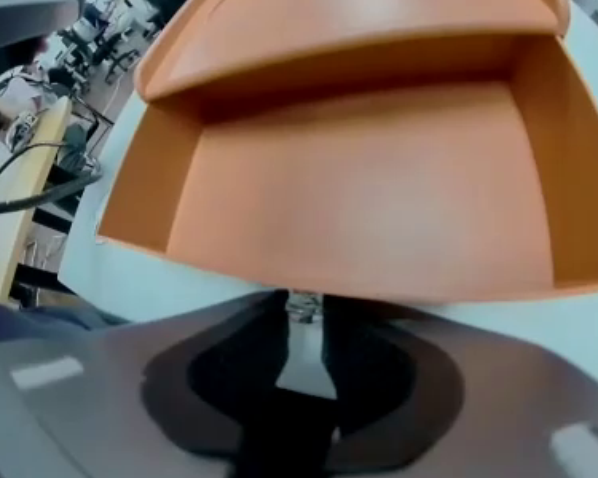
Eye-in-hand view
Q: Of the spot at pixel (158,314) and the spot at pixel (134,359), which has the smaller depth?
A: the spot at pixel (134,359)
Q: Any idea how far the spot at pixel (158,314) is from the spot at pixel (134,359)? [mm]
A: approx. 128 millimeters
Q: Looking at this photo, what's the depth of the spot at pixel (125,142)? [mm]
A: approx. 250 millimeters
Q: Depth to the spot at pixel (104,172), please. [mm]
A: approx. 247 millimeters
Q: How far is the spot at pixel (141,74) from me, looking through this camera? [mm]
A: approx. 116 millimeters
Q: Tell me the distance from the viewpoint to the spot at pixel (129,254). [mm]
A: approx. 195 millimeters
